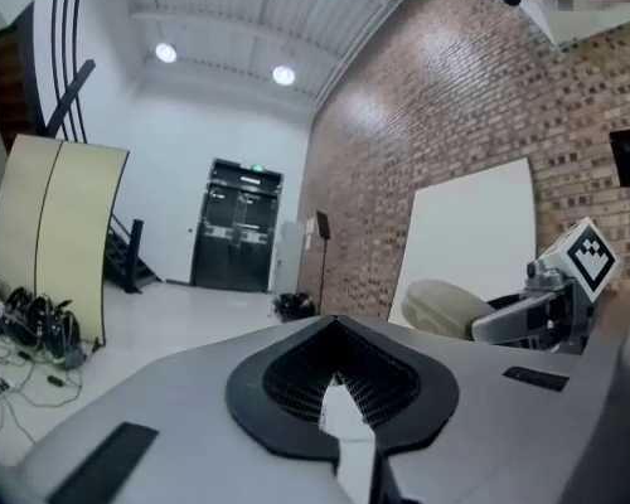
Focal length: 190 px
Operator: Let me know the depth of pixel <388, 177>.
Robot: Its depth is about 74 in.
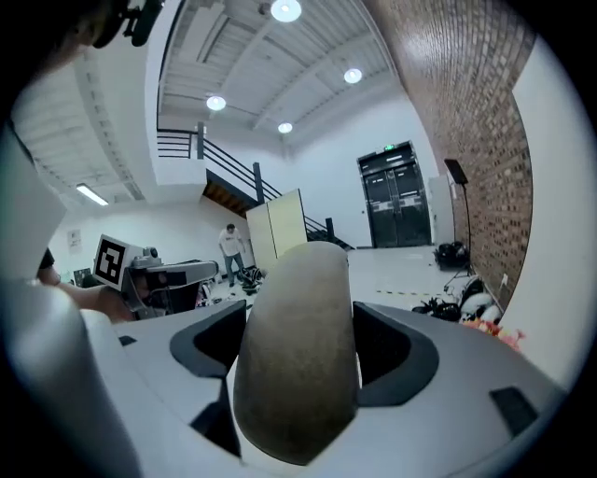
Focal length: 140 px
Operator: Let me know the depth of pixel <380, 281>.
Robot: Its depth is about 91 in.
